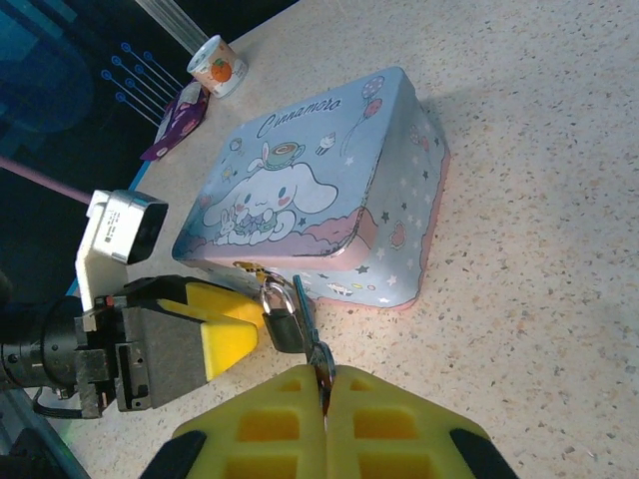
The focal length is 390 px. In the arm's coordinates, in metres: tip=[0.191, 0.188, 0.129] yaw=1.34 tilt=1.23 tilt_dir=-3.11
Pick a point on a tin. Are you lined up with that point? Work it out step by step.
Tin: at (319, 200)
Spot straight below the gripper: (493, 462)
Offset right in the picture: about -0.034 m
Offset up in the picture: about 0.119 m
Picture right, in the arm's axes = (cos(yaw), sin(yaw)) = (cos(1.34), sin(1.34)) = (0.229, 0.973)
Picture up, in the arm's axes = (-sin(yaw), cos(yaw)) = (-0.973, 0.229)
Move = offset right * picture right + offset up * picture up = -0.034 * (0.229, 0.973) + 0.119 * (-0.973, 0.229) = (-0.124, -0.006) m
New position = tip + move = (0.191, 0.188) + (-0.124, -0.006) = (0.067, 0.182) m
Length of the move = sqrt((-0.124)^2 + (-0.006)^2) = 0.124 m
Lined up (within 0.02 m)? 0.124 >= 0.02, so no
